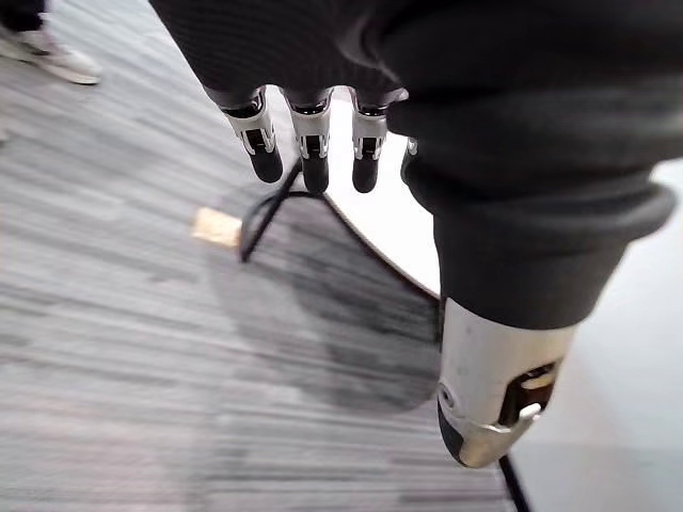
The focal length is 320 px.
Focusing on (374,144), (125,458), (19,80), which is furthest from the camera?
(19,80)

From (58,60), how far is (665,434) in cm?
191.9

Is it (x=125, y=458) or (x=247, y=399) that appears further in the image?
(x=247, y=399)

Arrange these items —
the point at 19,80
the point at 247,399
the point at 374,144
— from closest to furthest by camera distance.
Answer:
1. the point at 374,144
2. the point at 247,399
3. the point at 19,80

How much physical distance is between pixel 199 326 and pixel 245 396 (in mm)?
193

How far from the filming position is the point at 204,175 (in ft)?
3.576

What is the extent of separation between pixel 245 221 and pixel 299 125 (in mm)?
952

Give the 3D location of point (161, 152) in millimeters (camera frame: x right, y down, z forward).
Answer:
(-620, -374, 1063)

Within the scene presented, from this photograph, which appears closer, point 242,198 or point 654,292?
point 654,292

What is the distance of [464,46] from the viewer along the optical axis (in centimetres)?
4.7

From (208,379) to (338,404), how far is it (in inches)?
12.10

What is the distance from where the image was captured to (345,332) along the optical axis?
0.944 m

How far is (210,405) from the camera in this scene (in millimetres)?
648

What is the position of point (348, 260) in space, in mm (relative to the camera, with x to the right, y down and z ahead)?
(-8, -19, 1175)

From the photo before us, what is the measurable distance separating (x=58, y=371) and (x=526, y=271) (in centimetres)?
75.5

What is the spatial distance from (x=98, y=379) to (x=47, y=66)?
42.74 inches

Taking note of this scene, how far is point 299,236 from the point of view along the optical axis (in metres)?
1.126

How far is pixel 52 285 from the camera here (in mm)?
644

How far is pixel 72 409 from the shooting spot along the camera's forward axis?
21.10 inches

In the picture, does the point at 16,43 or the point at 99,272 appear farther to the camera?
the point at 16,43

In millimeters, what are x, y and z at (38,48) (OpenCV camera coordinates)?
(-993, -693, 1006)

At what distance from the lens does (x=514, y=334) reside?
79mm

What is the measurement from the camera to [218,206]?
3.371 ft
